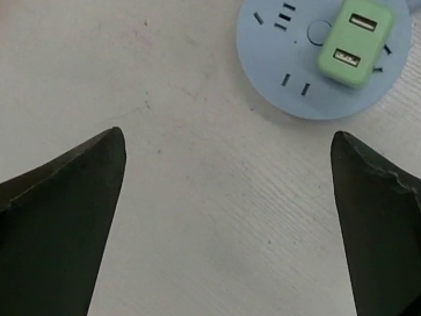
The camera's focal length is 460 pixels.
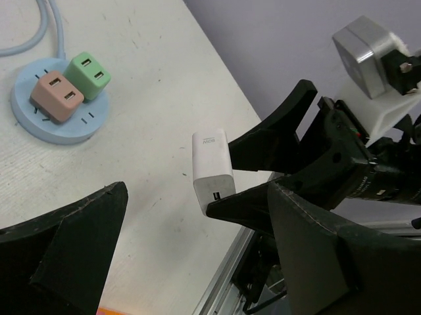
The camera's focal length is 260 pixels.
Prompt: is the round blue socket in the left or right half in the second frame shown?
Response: left

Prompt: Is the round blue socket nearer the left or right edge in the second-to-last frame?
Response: right

